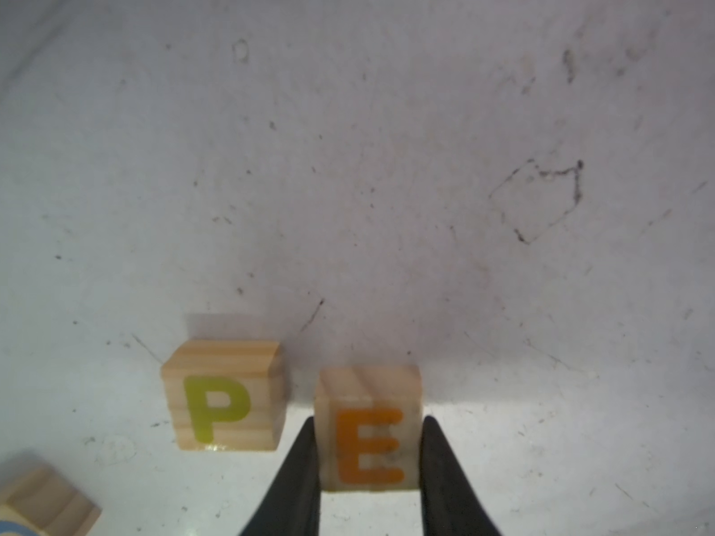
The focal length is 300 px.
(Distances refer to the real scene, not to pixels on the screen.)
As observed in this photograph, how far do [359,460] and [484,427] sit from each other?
52mm

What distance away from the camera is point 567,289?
0.295 ft

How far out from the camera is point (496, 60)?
7.1 centimetres

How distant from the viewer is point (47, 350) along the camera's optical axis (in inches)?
4.06

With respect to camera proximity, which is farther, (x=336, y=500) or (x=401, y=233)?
(x=336, y=500)

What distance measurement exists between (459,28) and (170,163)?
0.260 ft

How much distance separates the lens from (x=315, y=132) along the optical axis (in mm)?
78

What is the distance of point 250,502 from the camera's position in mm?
125

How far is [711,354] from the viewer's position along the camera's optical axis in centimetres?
9.6

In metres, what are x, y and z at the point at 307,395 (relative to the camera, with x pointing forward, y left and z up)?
(0.106, 0.017, -0.041)

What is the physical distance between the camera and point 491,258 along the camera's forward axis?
3.44 inches

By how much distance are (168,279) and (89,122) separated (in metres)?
0.042

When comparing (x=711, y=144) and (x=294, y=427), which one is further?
(x=294, y=427)

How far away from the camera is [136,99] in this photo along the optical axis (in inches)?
3.03

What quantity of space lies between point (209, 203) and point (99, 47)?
0.130ft

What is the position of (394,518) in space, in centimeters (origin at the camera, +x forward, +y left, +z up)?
(12.6, -1.6, -9.8)

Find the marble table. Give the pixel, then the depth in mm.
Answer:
[414, 186], 82 mm
